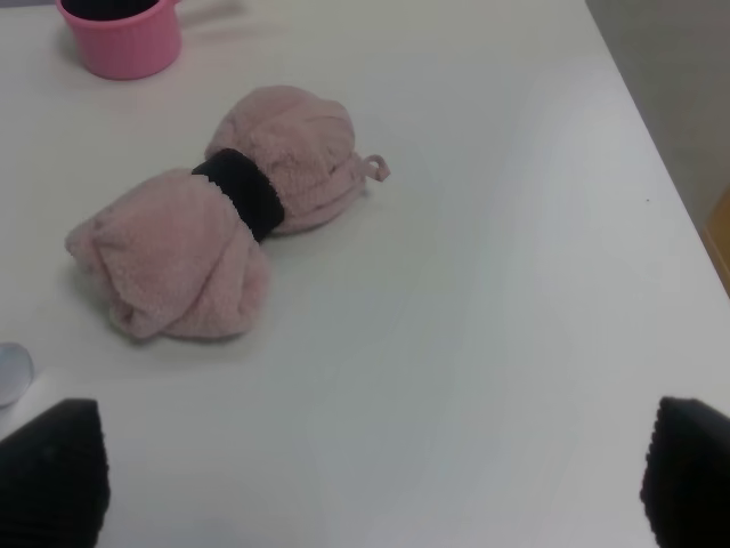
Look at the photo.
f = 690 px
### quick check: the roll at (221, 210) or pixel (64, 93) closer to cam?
The roll at (221, 210)

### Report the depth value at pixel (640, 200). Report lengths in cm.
Approx. 49.0 cm

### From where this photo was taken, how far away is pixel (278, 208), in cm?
Approx. 42.9 cm

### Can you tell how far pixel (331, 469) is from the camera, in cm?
Approx. 37.6 cm

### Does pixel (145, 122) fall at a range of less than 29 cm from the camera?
Nope

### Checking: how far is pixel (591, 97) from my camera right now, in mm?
Approx. 555 mm

